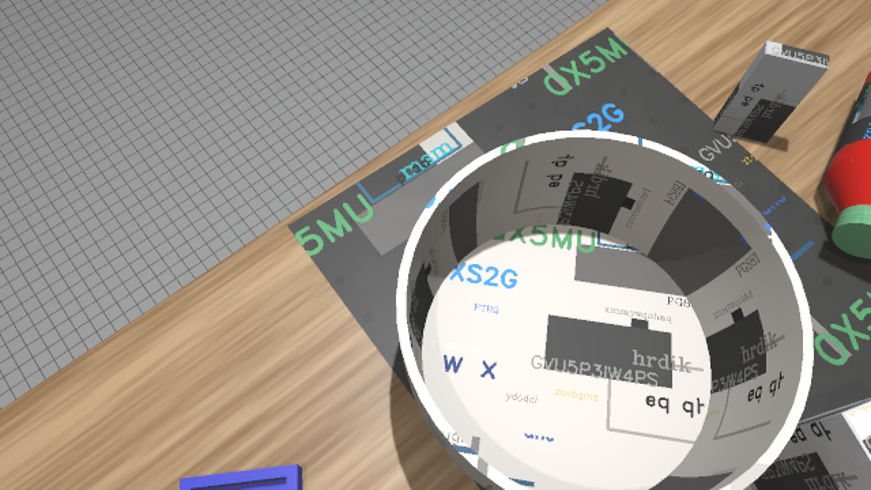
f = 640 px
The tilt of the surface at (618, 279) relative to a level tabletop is 0°.
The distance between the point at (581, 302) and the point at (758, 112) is 6.4 in.
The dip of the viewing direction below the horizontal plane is 65°.
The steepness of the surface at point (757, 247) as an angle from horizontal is 90°.
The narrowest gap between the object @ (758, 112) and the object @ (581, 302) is 3.9 in.
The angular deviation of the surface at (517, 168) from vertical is 1°.
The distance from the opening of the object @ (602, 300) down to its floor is 3.1 in.
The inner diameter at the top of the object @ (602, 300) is 6.5 in.
